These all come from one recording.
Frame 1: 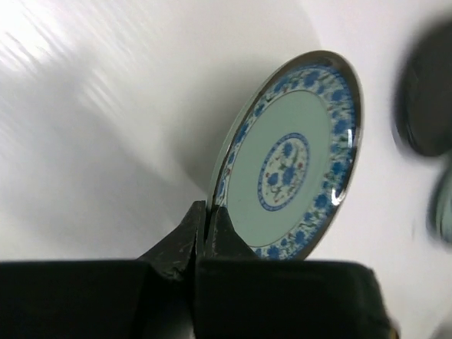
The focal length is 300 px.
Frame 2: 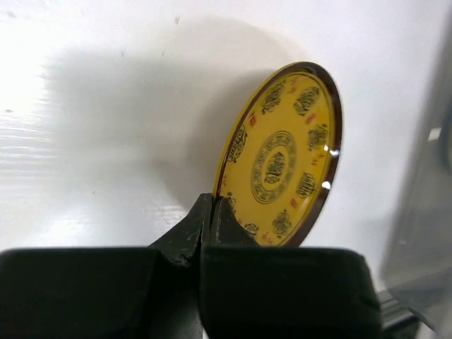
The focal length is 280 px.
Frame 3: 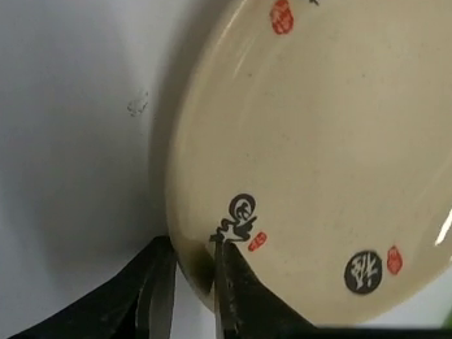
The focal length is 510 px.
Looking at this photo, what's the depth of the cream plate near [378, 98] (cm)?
16.0
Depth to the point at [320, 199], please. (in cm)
16.4
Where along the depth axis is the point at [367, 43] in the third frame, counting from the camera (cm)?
14.8
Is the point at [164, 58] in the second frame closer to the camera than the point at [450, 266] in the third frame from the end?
Yes
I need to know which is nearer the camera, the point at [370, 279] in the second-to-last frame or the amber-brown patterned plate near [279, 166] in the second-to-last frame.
point at [370, 279] in the second-to-last frame
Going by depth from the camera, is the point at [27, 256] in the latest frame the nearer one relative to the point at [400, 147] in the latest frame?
Yes
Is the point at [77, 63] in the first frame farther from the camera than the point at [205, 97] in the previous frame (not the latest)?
No
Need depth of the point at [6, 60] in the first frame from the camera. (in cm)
14.8
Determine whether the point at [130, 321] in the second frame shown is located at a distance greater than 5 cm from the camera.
No
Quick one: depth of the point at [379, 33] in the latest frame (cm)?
14.9
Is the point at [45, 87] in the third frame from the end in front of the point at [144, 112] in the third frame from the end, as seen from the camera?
Yes
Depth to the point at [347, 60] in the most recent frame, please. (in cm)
14.7
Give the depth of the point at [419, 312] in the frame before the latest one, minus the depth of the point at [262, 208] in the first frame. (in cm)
23.0
